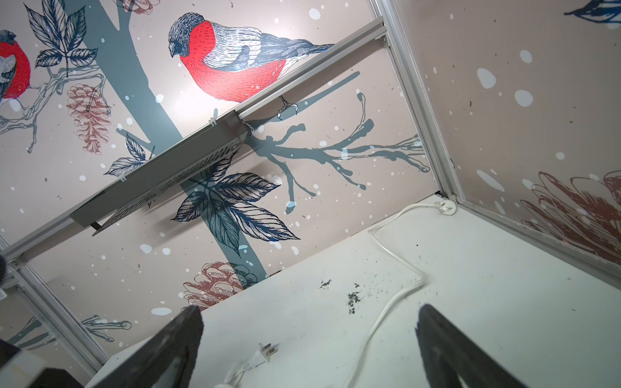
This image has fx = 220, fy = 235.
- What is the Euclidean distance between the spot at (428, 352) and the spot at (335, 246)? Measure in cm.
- ~52.0 cm
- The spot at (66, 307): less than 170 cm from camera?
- yes
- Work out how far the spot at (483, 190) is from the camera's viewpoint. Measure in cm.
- ~47.5 cm
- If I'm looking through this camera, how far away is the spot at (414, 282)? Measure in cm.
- ~36.8 cm
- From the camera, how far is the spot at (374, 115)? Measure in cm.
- ~57.0 cm
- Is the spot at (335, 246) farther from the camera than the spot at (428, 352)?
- yes
